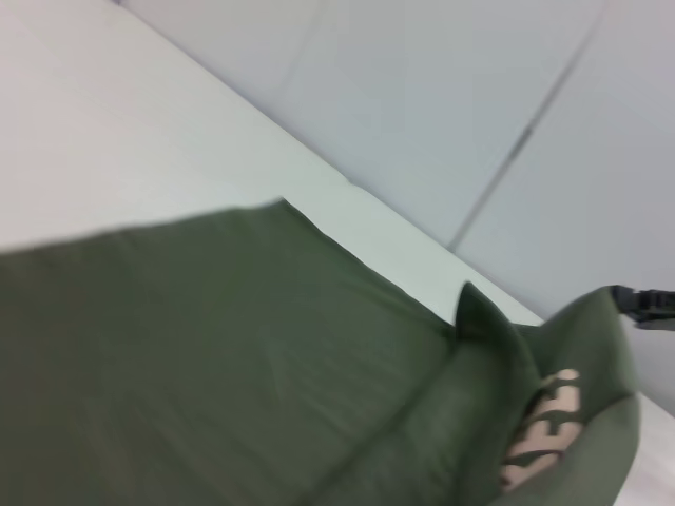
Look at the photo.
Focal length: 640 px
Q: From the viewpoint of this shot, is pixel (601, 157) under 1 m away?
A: Yep
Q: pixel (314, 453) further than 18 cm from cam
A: Yep
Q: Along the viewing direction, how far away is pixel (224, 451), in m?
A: 0.343 m
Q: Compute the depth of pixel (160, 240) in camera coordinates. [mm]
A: 505 mm
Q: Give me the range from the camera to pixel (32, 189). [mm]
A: 473 mm
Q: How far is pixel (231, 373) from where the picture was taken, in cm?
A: 40.4 cm
